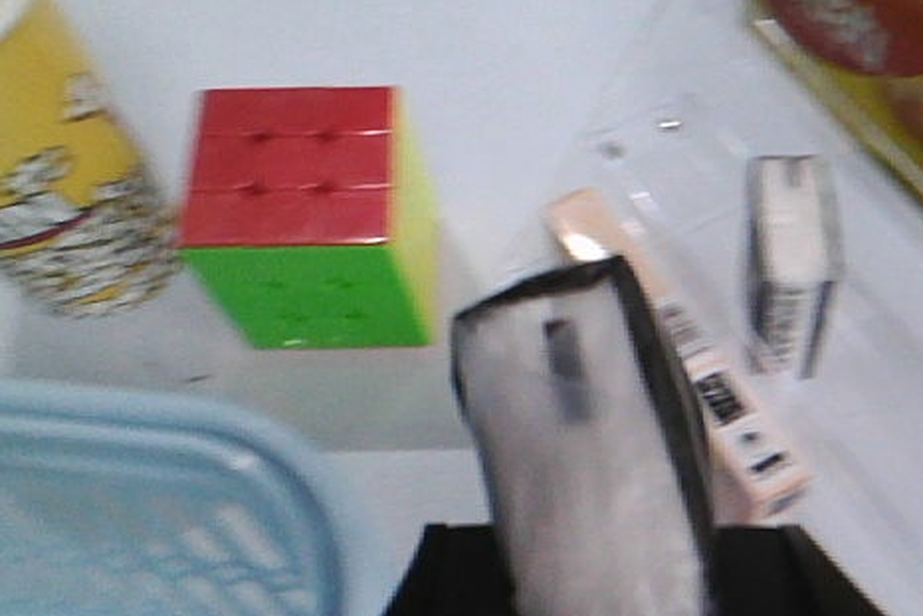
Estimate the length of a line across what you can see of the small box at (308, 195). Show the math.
Actual size ~ 11.9 cm
Opposite edges: (308, 88), (308, 345)
Apparent size = 345 - 88 = 257 px
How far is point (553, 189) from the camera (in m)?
0.53
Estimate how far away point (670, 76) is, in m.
0.57
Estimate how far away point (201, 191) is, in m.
0.41
